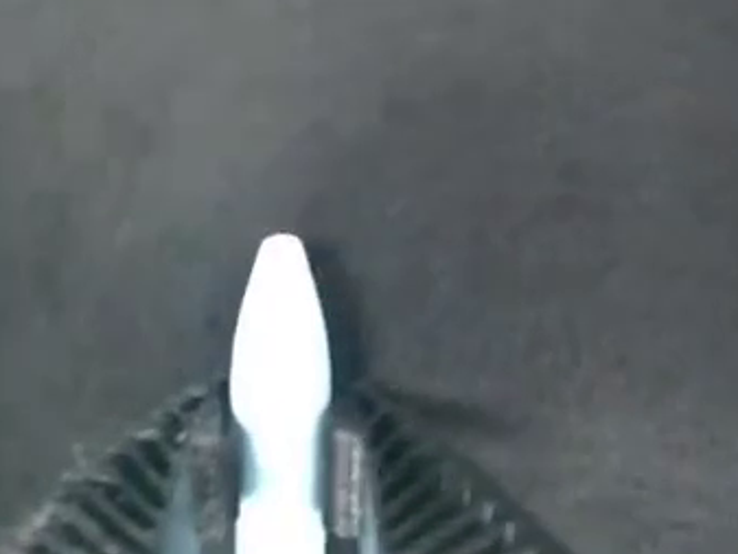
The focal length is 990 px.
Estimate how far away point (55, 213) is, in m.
0.116
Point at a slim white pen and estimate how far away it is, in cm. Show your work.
Position in the image: (281, 368)
Endpoints: (237, 528), (323, 528)
Size in the image = 323 - 237 = 86 px
Actual size ≈ 1.1 cm
Distance from the camera = focal length × actual size / size in the image = 990 × 1.1 / 86 = 12.7 cm
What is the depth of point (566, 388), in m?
0.123
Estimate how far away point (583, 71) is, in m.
0.105
